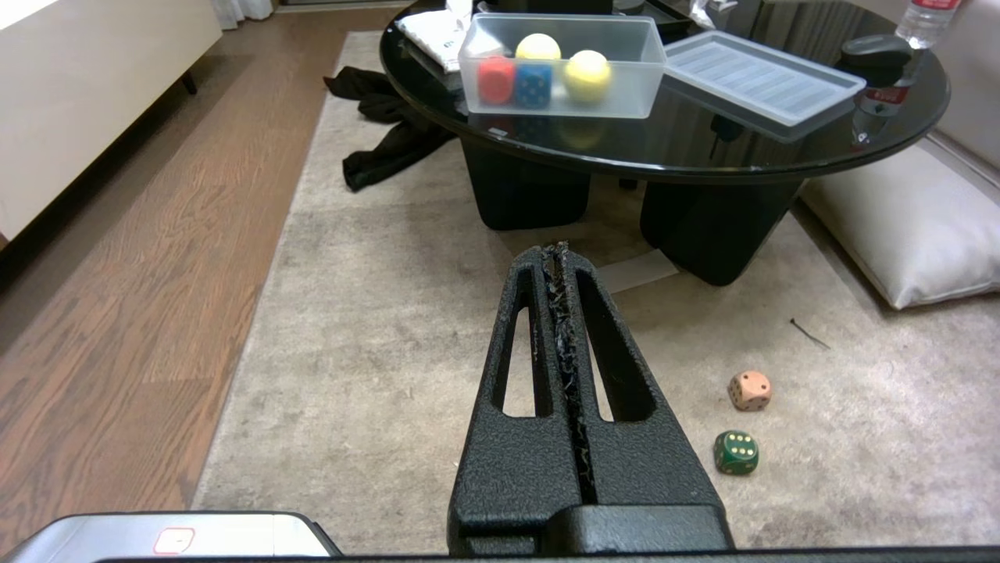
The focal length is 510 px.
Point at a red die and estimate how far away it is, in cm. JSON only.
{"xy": [494, 67], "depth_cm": 62.2}
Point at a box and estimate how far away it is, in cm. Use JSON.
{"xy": [619, 36], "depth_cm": 72.7}
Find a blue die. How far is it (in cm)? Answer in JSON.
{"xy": [533, 77], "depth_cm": 62.5}
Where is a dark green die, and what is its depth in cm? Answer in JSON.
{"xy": [737, 452], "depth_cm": 71.3}
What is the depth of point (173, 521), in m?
0.416
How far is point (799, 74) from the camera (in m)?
0.740
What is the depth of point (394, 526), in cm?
69.5
